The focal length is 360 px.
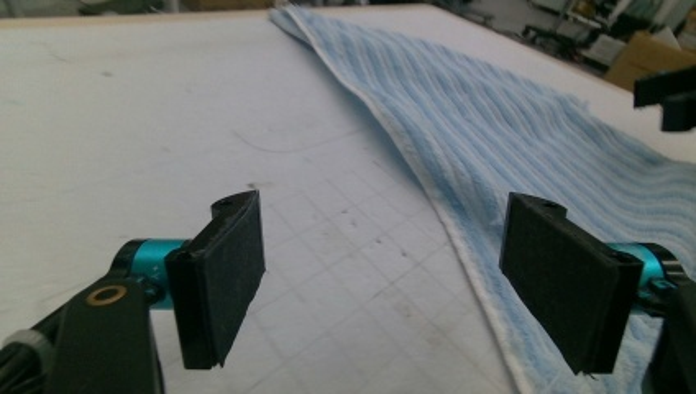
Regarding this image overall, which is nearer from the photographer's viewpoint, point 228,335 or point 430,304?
point 228,335

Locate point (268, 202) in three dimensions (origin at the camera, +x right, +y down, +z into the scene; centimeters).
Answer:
(-4.3, 0.3, 19.0)

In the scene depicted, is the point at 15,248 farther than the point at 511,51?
No

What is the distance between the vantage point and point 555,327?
0.262 feet

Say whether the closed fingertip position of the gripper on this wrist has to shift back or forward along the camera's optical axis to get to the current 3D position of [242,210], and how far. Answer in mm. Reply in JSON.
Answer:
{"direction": "back", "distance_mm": 26}

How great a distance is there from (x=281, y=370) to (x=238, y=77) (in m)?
0.232

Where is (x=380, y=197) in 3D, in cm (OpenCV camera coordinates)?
(1.9, 0.0, 21.0)

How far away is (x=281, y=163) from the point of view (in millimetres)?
217

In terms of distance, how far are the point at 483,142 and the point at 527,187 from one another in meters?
0.056

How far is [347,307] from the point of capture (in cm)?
15.3

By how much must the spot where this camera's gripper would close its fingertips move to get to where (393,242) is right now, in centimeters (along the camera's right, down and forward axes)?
(1.4, 1.6, 7.2)

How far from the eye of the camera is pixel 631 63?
2361mm

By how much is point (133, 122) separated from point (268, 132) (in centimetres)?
8.2

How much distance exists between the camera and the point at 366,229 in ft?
0.620

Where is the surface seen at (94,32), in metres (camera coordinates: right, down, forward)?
(-0.214, -0.140, 0.298)

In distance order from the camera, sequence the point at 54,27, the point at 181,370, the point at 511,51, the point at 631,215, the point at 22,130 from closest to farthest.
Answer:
the point at 181,370 < the point at 22,130 < the point at 631,215 < the point at 54,27 < the point at 511,51

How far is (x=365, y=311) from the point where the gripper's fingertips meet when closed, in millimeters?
57

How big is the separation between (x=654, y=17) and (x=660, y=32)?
0.989ft

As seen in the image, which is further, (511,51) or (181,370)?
(511,51)

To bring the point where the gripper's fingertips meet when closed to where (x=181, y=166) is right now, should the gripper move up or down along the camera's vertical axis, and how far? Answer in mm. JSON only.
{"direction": "up", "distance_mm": 24}

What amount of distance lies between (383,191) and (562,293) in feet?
0.463

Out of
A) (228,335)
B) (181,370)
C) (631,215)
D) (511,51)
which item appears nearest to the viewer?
(228,335)

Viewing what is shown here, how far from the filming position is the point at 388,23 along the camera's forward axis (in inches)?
18.87

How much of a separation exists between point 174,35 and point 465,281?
32.4 centimetres

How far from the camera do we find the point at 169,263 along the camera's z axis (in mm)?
66

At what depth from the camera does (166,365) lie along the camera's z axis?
0.122m

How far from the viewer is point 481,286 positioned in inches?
6.88
